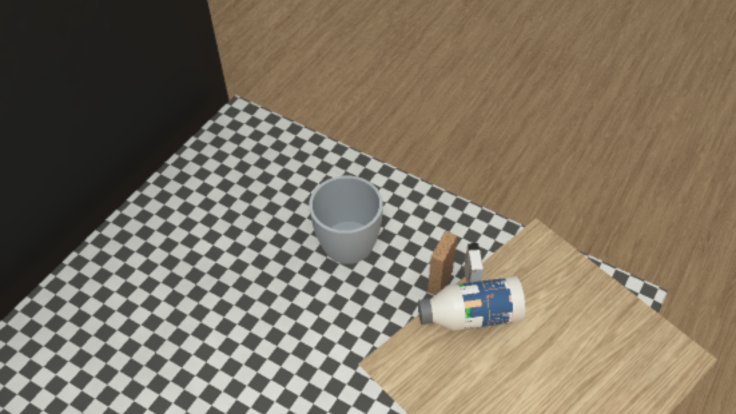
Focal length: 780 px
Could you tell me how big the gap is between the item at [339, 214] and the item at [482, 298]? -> 0.096 metres.
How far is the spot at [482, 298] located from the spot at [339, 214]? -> 0.233 metres.
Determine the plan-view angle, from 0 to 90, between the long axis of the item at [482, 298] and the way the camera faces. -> 83 deg.
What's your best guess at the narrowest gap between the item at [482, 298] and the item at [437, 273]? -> 0.007 metres.
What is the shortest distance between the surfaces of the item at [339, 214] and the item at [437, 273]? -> 0.080 metres.
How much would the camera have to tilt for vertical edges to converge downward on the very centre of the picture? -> 38 deg.
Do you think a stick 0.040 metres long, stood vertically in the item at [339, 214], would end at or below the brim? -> Yes.
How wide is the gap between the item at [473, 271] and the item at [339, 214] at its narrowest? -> 0.111 metres.
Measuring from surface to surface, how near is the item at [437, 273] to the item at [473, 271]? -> 0.015 metres.
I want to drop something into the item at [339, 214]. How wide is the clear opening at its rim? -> 0.082 metres.
